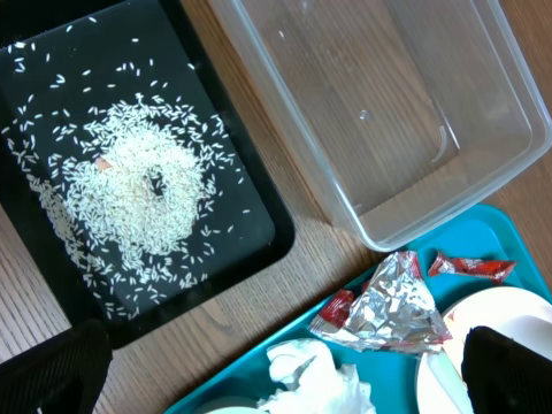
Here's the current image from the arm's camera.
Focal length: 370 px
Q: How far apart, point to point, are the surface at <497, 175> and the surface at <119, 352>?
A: About 344 mm
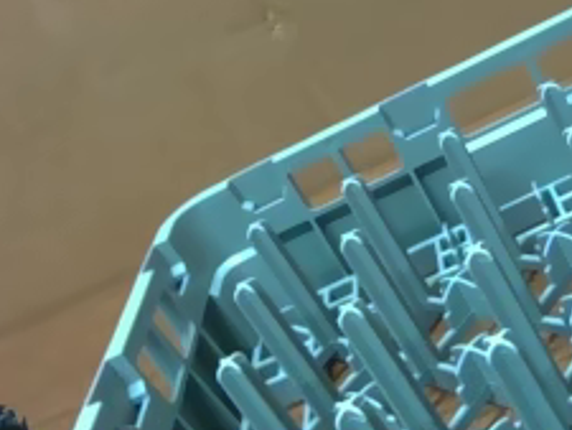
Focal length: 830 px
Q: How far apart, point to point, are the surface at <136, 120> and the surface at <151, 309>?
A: About 283 mm
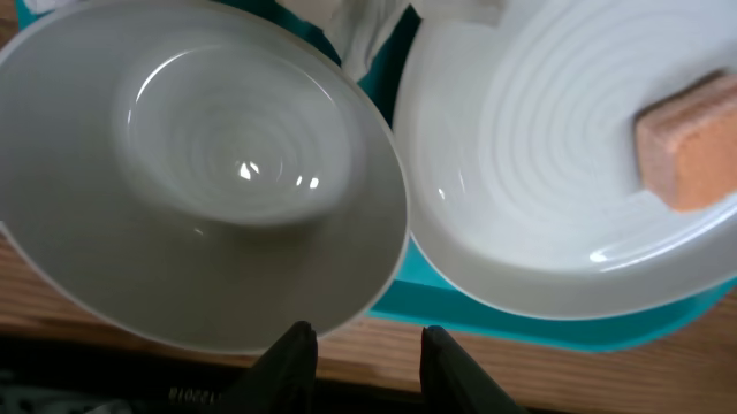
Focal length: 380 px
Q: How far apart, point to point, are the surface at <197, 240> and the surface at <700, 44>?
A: About 200 mm
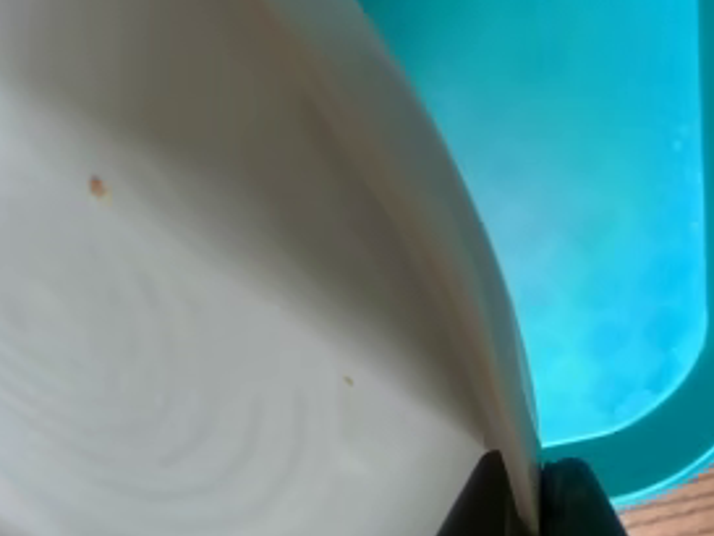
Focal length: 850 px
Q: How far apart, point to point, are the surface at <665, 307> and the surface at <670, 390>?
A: About 28 mm
